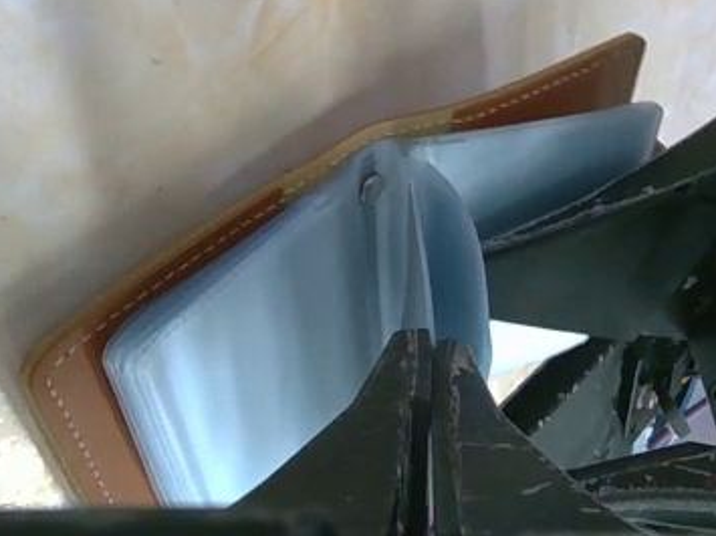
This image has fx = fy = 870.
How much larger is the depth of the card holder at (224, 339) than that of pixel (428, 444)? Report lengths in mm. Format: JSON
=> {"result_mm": 77}
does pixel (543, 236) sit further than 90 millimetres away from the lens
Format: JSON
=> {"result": true}
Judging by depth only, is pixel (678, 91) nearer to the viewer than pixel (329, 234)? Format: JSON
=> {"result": false}
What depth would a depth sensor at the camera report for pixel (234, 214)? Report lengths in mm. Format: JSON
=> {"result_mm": 173}
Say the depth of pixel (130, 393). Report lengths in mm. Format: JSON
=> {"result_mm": 161}
